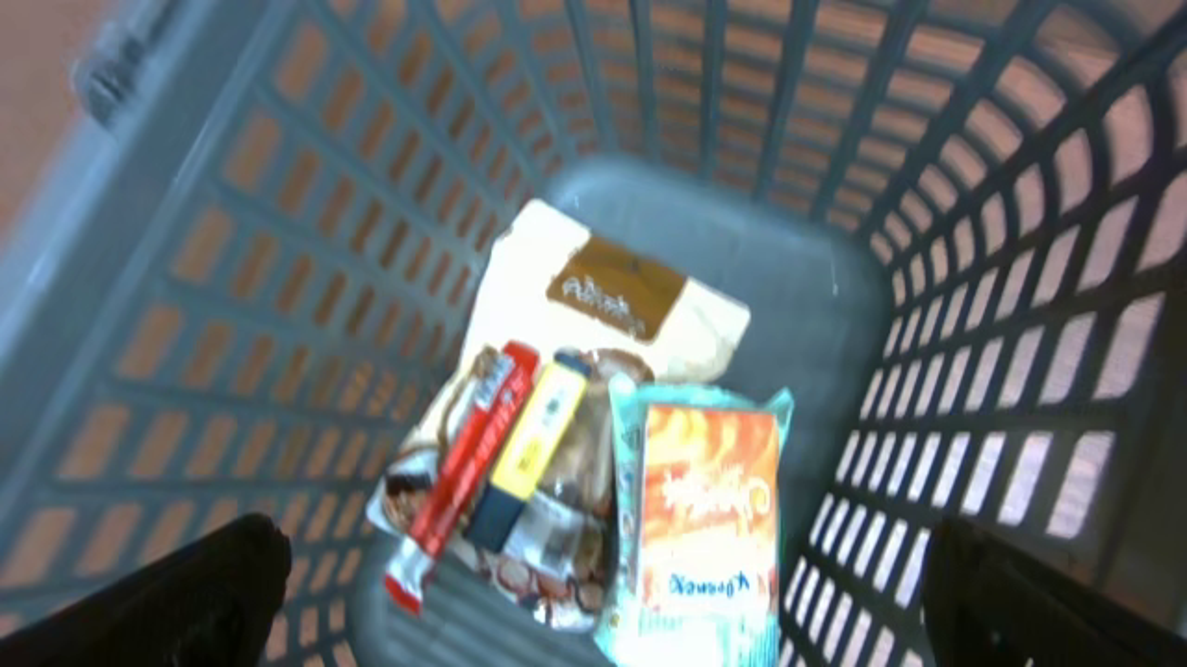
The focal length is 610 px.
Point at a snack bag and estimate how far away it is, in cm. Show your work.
Location: (690, 614)
Opposite edges: (617, 520), (778, 530)
Apparent span = √((778 - 617)² + (530 - 520)²) = 161 px
Physical span ≈ 6.5 cm
Distance = focal length · physical span / apparent span = 610 · 6.5 / 161 = 24.6 cm
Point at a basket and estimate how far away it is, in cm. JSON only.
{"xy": [896, 163], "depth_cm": 27.9}
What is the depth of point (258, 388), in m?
0.239
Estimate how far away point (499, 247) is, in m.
0.360
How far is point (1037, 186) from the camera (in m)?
0.209
